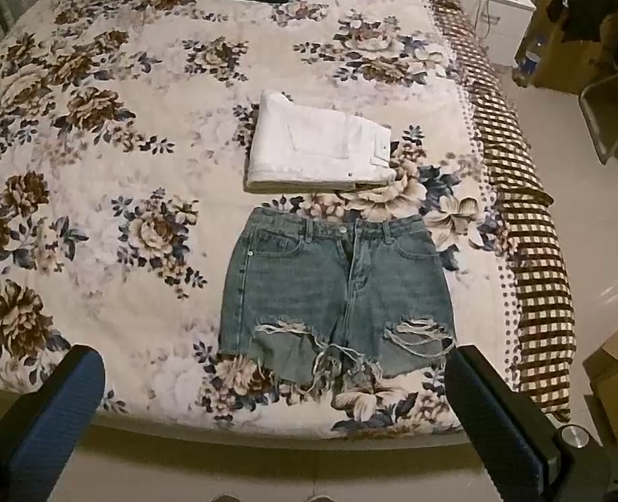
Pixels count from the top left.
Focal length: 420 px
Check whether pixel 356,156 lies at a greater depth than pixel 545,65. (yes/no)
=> No
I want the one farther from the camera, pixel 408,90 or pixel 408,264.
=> Pixel 408,90
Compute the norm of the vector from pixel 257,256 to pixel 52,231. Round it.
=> About 0.46 m
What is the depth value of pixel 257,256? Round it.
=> About 0.80 m
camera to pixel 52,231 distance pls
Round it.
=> About 0.78 m
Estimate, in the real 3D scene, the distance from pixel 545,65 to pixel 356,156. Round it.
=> About 1.67 m
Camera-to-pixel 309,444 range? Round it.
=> About 0.74 m
